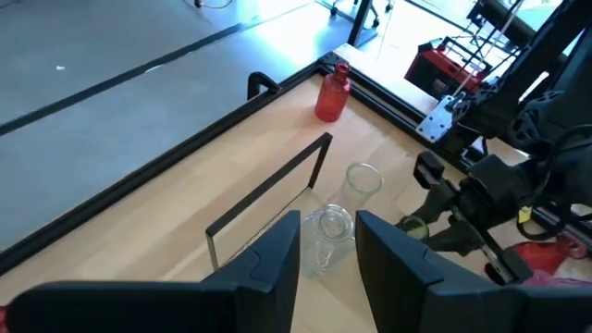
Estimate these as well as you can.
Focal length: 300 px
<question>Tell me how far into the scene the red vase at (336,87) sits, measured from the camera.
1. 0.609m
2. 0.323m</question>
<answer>1.</answer>
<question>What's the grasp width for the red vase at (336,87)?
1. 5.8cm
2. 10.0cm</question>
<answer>1.</answer>
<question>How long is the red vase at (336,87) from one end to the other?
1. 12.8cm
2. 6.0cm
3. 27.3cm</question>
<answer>1.</answer>
